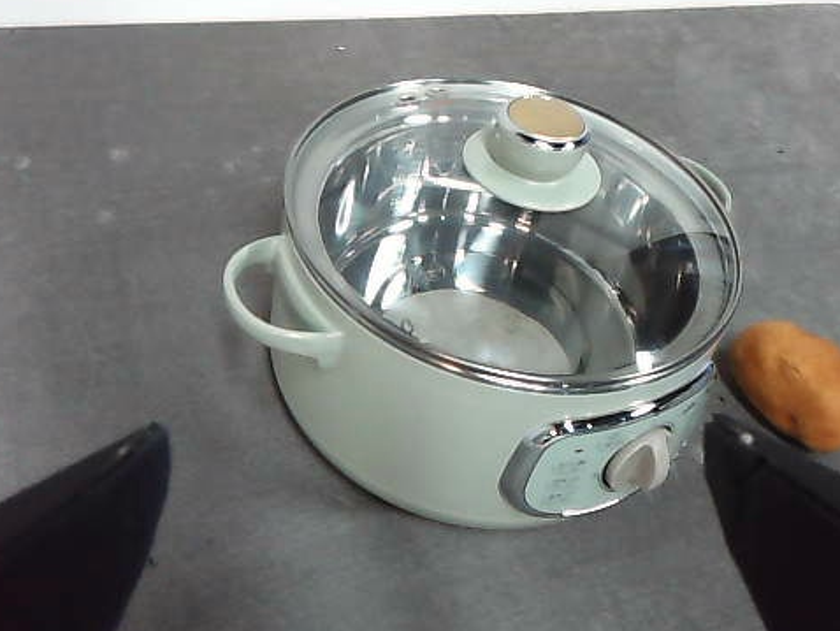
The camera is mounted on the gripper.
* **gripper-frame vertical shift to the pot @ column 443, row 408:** down 10 cm
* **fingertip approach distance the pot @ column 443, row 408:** 19 cm
